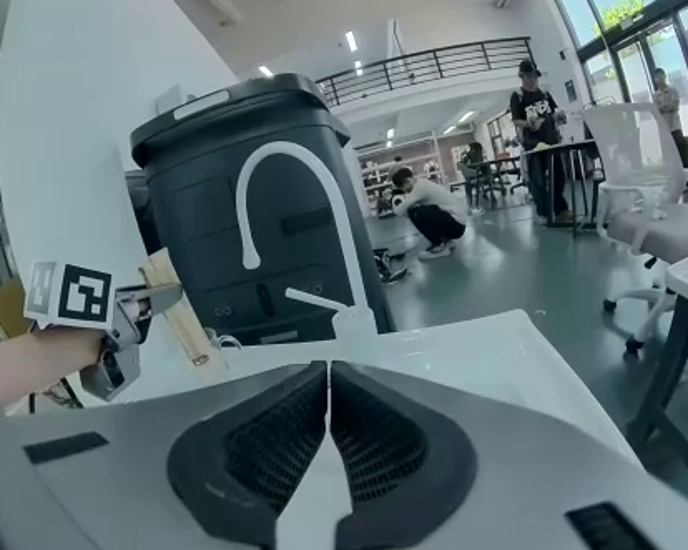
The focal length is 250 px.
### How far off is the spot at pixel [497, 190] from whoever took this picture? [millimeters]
3773 millimeters

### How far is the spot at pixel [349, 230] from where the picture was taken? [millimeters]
284 millimeters

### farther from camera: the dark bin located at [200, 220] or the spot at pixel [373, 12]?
the spot at pixel [373, 12]

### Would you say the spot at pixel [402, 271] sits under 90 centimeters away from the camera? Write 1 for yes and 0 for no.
0

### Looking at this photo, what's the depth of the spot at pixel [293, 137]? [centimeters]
49.9 centimeters

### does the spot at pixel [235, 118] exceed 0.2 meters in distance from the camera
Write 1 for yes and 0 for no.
1

